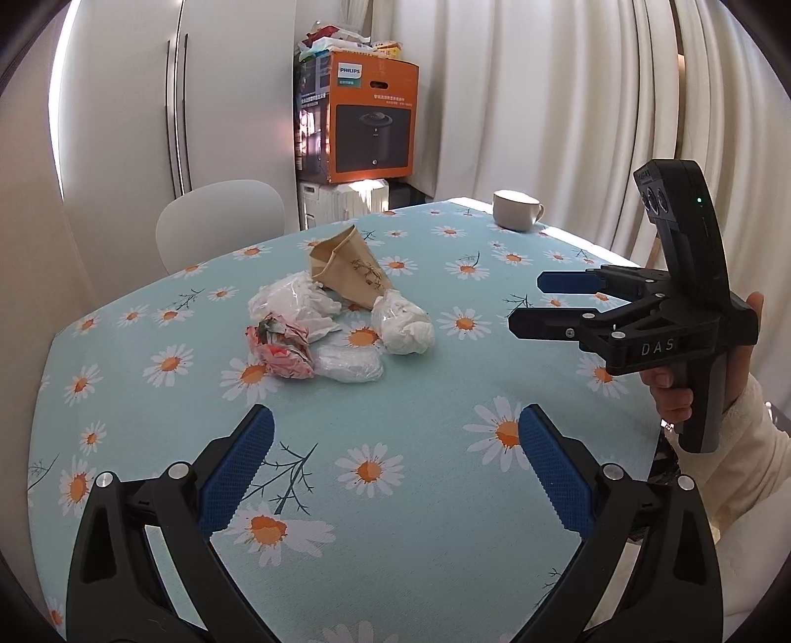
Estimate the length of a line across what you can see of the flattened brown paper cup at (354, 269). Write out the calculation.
Actual span: about 5.8 cm
Edge pixels: (326, 287), (374, 257)
Span in pixels = sqrt((374 - 326)^2 + (287 - 257)^2) = 57 px
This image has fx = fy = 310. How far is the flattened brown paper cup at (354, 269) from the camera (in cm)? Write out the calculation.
Depth = focal length * actual span / span in pixels = 310 * 5.8 / 57 = 31.5 cm
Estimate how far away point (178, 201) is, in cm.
64.1
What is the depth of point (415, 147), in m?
1.236
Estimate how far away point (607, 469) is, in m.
0.064
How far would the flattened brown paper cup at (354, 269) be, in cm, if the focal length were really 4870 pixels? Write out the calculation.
Depth = focal length * actual span / span in pixels = 4870 * 5.8 / 57 = 495.5 cm
